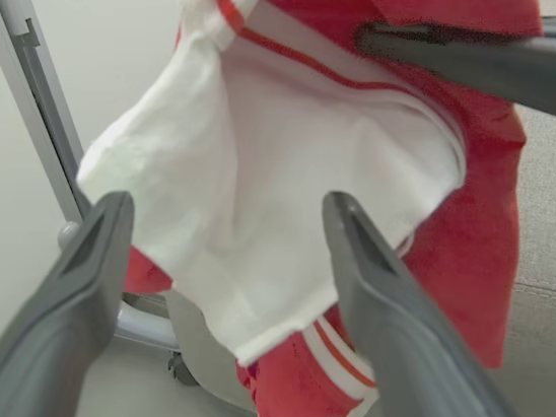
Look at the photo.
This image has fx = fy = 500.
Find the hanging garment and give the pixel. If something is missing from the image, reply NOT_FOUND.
(325, 25)
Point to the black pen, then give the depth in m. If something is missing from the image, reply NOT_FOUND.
NOT_FOUND
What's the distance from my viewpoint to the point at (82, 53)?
0.648 meters.
